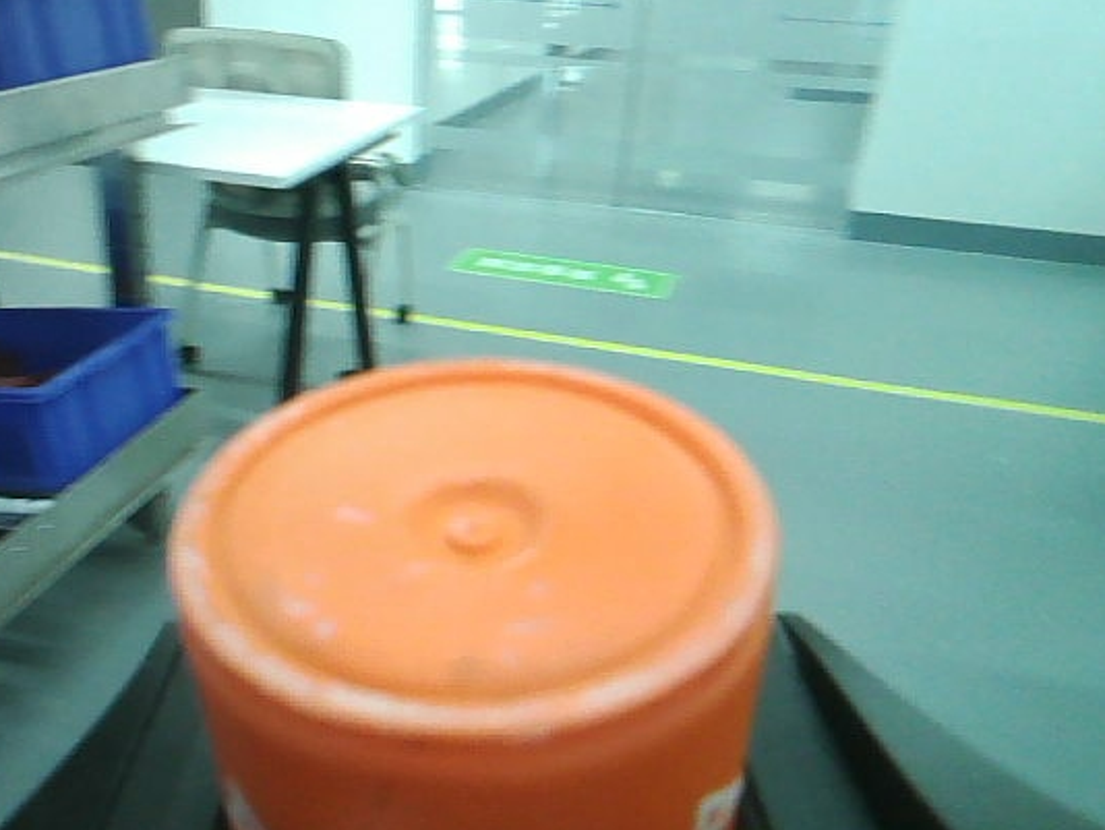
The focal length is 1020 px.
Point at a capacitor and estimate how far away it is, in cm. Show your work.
Location: (470, 588)
Edge pixels: (187, 648), (766, 648)
Size in pixels = 766 - 187 = 579 px
True size: about 4.2 cm
Depth = focal length * true size / size in pixels = 1020 * 4.2 / 579 = 7.4 cm
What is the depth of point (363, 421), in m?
0.088
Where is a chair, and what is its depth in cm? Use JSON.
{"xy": [232, 58], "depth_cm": 231.0}
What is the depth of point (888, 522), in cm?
205.7
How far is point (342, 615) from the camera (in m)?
0.072
